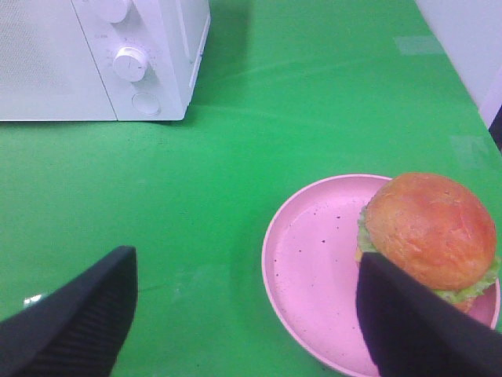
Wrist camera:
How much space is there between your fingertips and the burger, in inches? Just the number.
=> 9.3
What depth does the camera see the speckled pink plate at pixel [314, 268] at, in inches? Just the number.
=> 15.1
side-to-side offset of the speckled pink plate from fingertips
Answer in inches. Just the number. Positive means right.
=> +2.6
